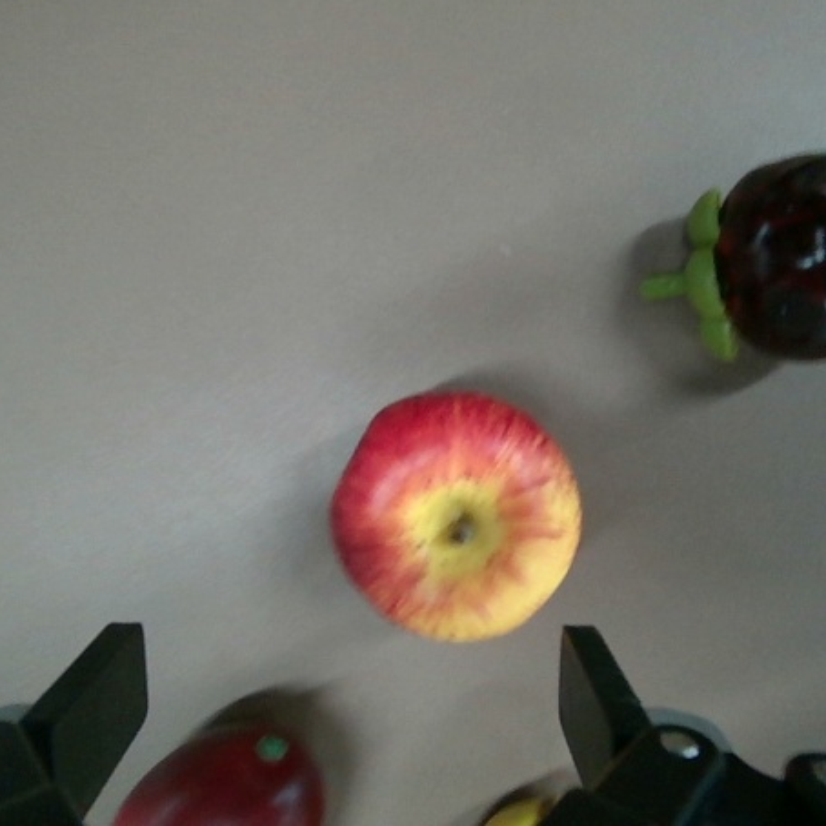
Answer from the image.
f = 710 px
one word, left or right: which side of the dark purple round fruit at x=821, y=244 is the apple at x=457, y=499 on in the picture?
Left.
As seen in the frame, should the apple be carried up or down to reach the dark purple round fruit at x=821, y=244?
Up.
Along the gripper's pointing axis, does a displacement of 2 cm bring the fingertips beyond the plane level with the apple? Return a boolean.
False
